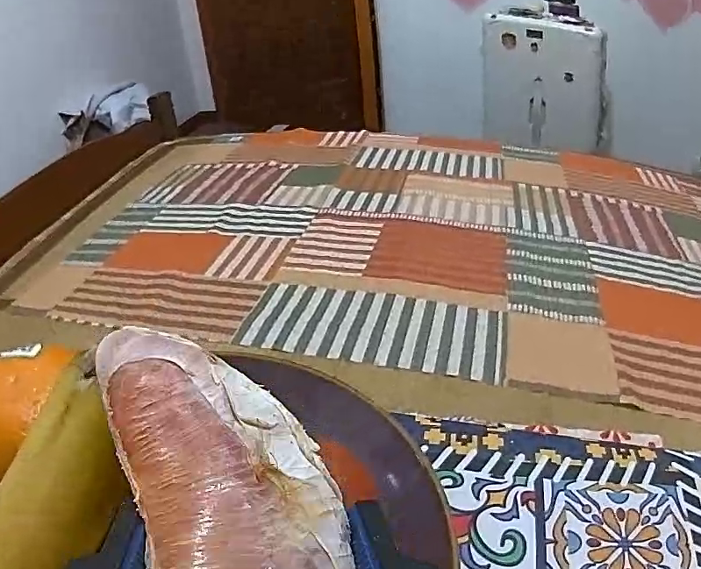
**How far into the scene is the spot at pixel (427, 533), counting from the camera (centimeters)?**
15.0 centimeters

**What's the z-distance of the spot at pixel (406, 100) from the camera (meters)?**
1.947 meters

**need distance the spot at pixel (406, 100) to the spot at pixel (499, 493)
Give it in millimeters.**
1923 millimeters

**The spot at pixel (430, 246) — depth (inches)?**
29.2 inches

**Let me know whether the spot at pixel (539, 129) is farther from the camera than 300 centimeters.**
nope

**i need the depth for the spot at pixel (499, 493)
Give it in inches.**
7.5 inches

